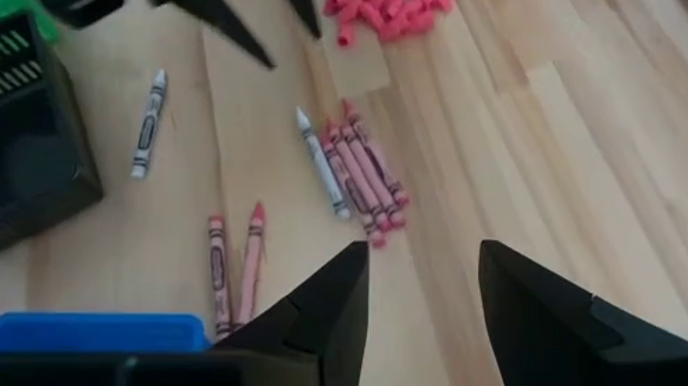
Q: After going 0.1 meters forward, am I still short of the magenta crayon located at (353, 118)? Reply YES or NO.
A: YES
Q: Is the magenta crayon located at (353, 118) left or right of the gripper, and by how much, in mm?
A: left by 33 millimeters
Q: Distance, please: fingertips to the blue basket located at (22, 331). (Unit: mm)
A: approx. 243 millimeters
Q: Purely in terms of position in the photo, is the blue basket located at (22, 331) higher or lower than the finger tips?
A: lower
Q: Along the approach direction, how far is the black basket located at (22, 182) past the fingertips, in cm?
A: approx. 20.7 centimeters
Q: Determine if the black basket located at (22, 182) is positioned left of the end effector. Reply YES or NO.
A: YES
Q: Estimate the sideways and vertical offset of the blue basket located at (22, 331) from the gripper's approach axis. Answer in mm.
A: left by 200 millimeters, down by 100 millimeters
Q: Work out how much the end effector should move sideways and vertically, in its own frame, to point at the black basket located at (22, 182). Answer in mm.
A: left by 274 millimeters, down by 60 millimeters
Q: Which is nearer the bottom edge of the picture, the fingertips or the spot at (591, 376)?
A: the spot at (591, 376)
